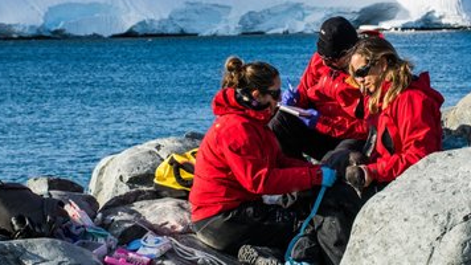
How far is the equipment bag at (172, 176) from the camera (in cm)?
602.7
